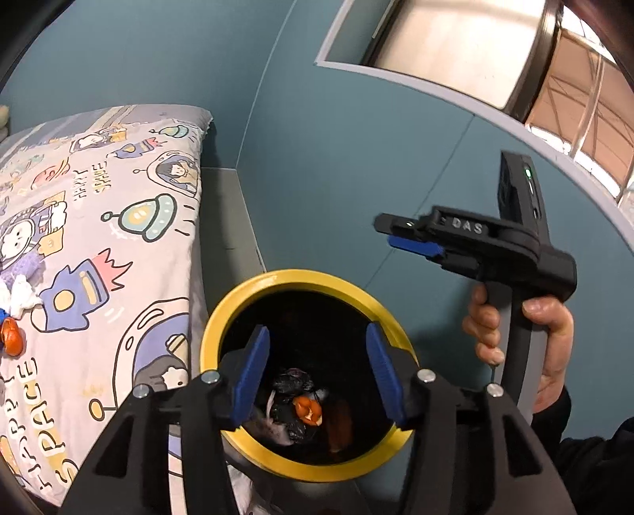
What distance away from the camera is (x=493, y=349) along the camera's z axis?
5.77 inches

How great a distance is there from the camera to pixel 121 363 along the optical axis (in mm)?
209

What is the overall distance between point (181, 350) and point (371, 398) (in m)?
0.276

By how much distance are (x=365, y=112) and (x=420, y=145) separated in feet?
0.653

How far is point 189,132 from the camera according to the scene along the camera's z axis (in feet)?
2.481

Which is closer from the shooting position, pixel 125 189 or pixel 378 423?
pixel 378 423

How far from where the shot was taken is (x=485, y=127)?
0.839 feet

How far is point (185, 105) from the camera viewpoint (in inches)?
43.06

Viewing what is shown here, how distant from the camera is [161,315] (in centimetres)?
28.1

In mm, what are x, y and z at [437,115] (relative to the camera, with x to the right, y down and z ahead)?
(210, -269, 325)

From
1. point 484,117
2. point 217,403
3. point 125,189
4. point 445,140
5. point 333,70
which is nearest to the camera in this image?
point 217,403

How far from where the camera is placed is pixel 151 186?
0.456 m

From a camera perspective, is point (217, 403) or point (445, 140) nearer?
point (217, 403)

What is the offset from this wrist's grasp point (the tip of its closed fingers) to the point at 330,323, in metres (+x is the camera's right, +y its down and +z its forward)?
(0.020, 0.050, 0.249)

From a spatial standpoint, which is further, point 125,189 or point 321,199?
point 321,199

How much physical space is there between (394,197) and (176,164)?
590 millimetres

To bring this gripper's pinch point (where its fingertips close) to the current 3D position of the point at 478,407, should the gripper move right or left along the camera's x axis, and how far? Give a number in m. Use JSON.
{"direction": "right", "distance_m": 0.057}

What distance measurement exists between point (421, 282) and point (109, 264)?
53.1 cm

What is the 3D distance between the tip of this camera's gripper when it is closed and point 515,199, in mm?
181

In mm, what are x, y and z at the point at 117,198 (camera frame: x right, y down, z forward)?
(-443, -158, 389)

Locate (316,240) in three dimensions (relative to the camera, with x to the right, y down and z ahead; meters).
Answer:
(-0.002, -0.083, 0.689)

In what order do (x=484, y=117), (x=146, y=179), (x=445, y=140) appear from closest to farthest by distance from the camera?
(x=484, y=117), (x=445, y=140), (x=146, y=179)

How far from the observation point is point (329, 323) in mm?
379

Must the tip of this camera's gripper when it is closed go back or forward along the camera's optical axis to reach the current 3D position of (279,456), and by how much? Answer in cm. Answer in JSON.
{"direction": "forward", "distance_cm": 3.9}

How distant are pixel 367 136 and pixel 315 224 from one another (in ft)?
0.968

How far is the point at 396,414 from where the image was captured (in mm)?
72

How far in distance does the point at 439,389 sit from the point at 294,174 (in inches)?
32.73
